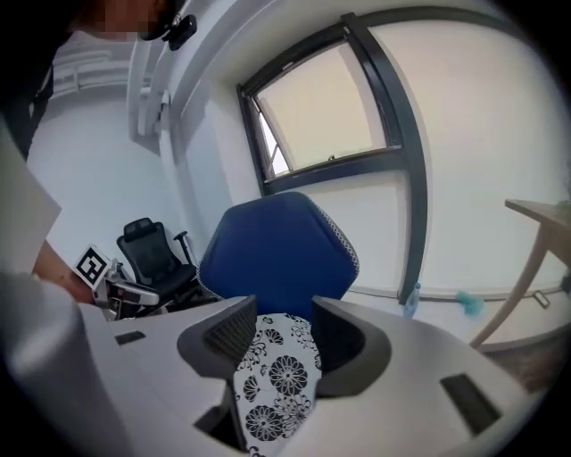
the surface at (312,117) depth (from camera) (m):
0.766
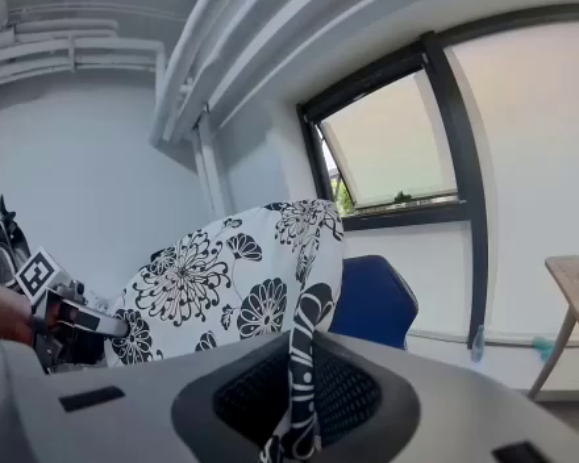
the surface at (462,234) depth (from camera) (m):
0.799
